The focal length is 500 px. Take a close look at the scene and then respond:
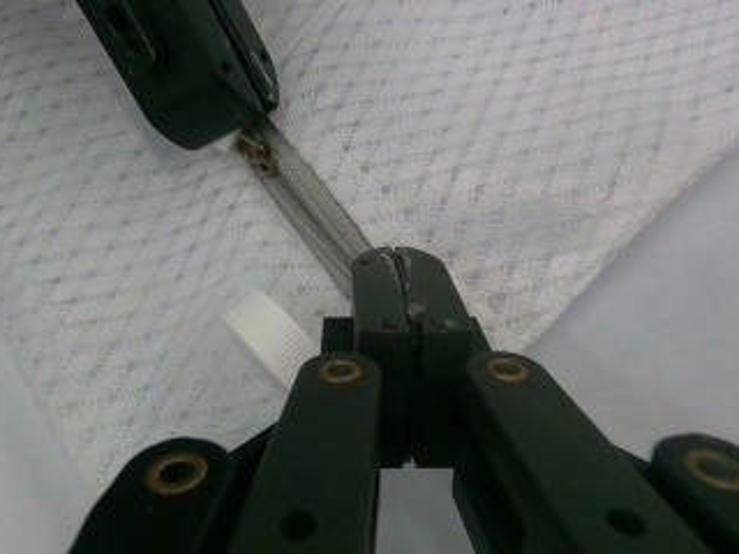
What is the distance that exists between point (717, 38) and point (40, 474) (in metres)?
0.193

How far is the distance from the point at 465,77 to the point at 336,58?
1.45 inches

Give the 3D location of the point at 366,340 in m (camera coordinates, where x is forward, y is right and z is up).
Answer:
(0.074, -0.001, -0.009)

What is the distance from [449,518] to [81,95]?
0.498 ft

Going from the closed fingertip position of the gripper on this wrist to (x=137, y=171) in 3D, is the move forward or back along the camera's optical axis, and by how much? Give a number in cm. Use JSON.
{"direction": "forward", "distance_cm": 2.5}

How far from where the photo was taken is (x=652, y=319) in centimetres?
10.5

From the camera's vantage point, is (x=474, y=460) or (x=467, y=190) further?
(x=467, y=190)

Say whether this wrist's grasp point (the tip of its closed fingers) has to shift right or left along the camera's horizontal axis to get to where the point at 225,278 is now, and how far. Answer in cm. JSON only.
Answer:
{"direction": "left", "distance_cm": 4.3}

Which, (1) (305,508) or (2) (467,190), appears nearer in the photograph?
(1) (305,508)

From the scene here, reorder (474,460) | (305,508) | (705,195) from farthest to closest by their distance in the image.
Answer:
(705,195) > (474,460) > (305,508)

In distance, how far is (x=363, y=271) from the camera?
3.54 inches

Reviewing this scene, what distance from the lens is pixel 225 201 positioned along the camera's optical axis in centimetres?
12.9

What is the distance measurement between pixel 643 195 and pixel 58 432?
144 mm

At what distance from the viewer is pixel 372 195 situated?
4.91 inches

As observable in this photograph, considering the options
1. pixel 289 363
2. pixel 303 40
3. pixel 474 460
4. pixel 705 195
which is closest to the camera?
pixel 474 460

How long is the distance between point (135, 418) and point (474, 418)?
0.081m

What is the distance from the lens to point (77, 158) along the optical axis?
0.141 meters

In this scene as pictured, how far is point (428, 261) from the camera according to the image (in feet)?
0.304

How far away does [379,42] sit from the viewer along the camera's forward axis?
141 mm

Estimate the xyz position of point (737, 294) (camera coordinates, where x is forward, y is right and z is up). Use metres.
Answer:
(0.105, 0.077, -0.004)

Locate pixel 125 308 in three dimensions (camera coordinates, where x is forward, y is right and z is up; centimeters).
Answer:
(12.3, -6.0, -0.8)

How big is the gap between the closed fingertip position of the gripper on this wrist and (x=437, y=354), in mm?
40

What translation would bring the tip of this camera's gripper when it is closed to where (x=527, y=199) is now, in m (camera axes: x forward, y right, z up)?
(0.005, 0.029, 0.025)

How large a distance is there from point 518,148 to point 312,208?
5.3cm

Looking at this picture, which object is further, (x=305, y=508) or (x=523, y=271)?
(x=523, y=271)

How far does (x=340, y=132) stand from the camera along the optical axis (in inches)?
5.23

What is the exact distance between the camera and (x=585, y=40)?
132 millimetres
